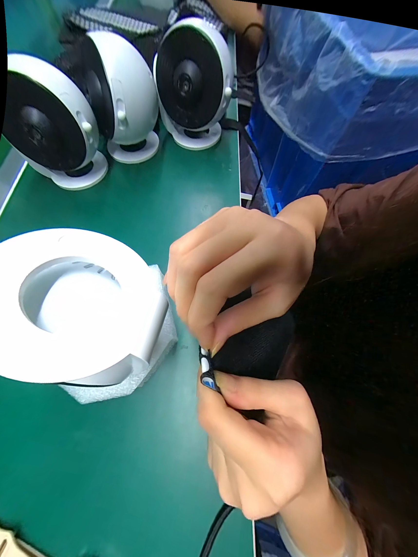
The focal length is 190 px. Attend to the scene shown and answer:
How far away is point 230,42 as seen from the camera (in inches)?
18.29

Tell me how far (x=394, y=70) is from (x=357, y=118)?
43 millimetres

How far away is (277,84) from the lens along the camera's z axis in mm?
369

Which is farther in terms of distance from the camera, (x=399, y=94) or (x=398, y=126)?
(x=398, y=126)

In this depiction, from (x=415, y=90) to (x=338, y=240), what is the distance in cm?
16.7

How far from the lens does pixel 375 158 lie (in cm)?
26.7

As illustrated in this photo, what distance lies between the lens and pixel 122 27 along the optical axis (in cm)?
41.0

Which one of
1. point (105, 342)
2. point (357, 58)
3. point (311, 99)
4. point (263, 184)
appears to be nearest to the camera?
point (105, 342)

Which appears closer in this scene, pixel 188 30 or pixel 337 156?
pixel 188 30

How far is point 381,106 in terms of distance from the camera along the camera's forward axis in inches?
8.58

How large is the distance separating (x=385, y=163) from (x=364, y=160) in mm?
31

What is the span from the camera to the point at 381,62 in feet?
0.641

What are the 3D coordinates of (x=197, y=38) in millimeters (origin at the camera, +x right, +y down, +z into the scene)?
(-13, -283, 227)

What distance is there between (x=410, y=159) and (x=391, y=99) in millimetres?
99

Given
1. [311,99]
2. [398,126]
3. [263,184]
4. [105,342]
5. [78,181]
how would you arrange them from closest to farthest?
[105,342] < [398,126] < [311,99] < [78,181] < [263,184]

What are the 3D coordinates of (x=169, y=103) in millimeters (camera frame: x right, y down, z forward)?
(-58, -256, 281)

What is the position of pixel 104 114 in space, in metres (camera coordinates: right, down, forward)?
(-0.140, -0.220, 0.258)

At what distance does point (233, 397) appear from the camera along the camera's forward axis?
0.332 ft

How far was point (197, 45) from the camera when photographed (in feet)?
0.755

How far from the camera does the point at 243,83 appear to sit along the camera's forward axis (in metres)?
0.561

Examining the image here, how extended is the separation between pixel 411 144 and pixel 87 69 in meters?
0.413

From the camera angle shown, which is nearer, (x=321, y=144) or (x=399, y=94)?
(x=399, y=94)

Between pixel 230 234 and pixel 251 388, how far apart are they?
0.085 m
